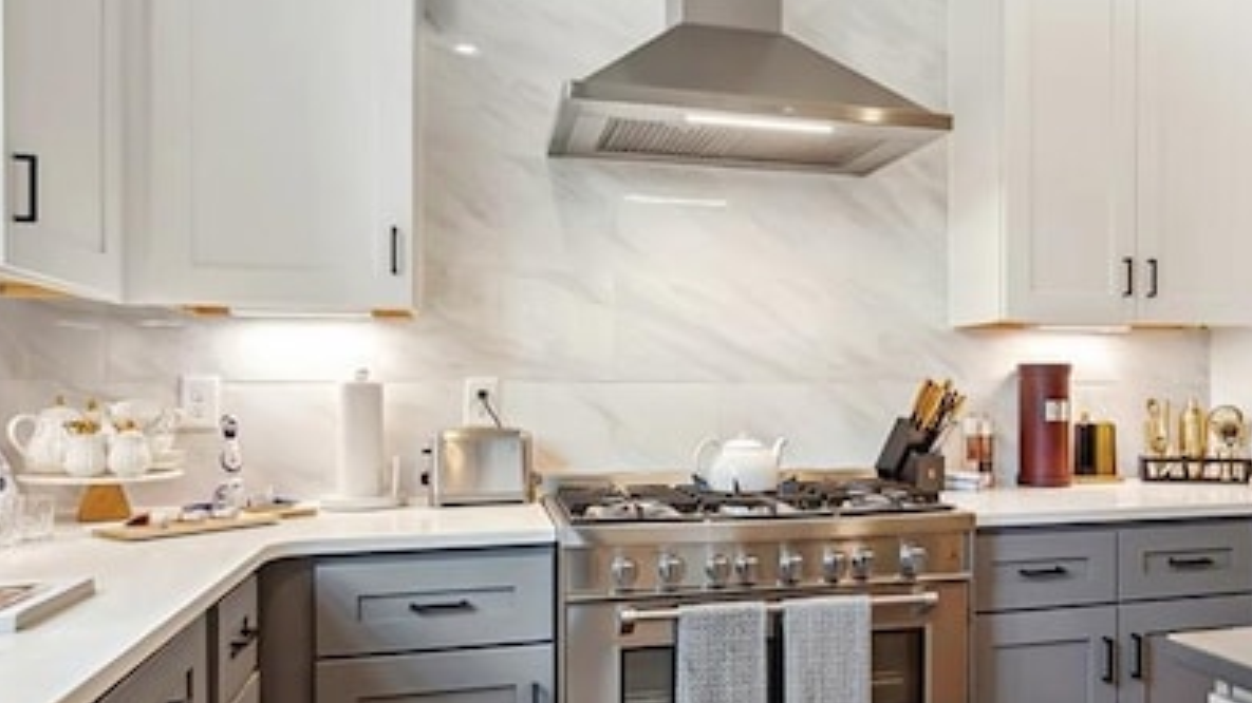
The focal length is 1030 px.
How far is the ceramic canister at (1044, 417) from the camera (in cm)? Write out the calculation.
Edges: (1044, 362), (1044, 487)
Physical size ≈ 37.4 cm
Size in the image = 487 − 362 = 125 px
Distance = focal length × physical size / size in the image = 1030 × 37.4 / 125 = 308.2 cm
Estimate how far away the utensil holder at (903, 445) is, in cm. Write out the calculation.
Edges: (912, 418), (884, 481)
Physical size ≈ 19.3 cm
Size in the image = √((912 − 884)² + (481 − 418)²) = 69 px
Distance = focal length × physical size / size in the image = 1030 × 19.3 / 69 = 288.1 cm
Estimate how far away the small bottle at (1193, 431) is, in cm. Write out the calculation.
Edges: (1193, 398), (1193, 457)
Physical size ≈ 18.8 cm
Size in the image = 457 − 398 = 59 px
Distance = focal length × physical size / size in the image = 1030 × 18.8 / 59 = 328.2 cm
